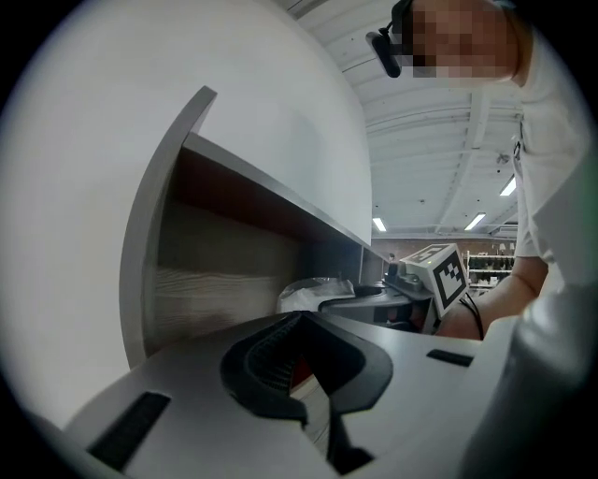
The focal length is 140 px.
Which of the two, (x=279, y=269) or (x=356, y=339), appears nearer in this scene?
(x=356, y=339)

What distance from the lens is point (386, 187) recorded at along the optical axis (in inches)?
98.66

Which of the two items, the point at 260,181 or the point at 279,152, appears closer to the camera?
the point at 260,181

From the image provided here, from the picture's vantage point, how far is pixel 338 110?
56.8 centimetres

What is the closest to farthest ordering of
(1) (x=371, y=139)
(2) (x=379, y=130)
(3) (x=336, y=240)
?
(3) (x=336, y=240) → (2) (x=379, y=130) → (1) (x=371, y=139)

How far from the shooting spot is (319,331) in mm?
83

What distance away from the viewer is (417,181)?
2044 millimetres

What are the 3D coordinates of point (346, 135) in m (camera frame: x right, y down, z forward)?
(0.241, -0.538, 0.612)

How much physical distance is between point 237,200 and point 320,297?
0.482 ft

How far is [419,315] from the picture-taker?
4.83 inches

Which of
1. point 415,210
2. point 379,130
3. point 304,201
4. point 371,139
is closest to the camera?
point 304,201

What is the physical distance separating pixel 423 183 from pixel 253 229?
316.5cm

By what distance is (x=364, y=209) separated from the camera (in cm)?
77.4

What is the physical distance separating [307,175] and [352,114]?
887mm

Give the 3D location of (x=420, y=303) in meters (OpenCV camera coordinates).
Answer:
(0.135, 0.072, 0.121)

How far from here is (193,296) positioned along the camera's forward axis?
0.161 metres

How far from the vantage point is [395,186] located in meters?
2.394

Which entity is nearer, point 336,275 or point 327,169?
point 336,275

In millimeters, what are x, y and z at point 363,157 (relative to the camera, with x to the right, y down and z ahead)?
(444, -564, 846)

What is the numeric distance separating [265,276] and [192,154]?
0.227 metres

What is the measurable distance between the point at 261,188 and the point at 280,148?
253mm

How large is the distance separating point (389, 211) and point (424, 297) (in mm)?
4230

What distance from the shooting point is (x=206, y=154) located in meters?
0.065
